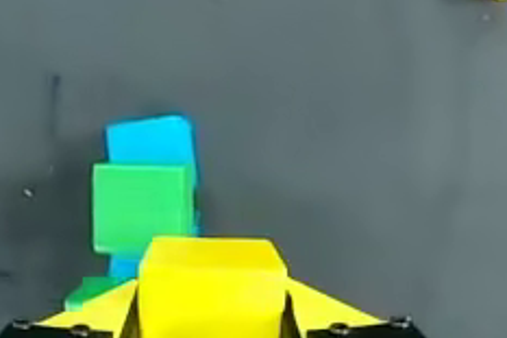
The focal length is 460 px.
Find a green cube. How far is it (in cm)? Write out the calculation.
Location: (140, 201)
Endpoints: (92, 209), (192, 209)
Size in the image = 192 − 92 = 100 px
True size ≈ 3.3 cm
Depth = focal length × true size / size in the image = 460 × 3.3 / 100 = 15.2 cm
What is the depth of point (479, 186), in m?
0.19
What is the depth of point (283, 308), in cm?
9.1
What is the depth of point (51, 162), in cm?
20.8
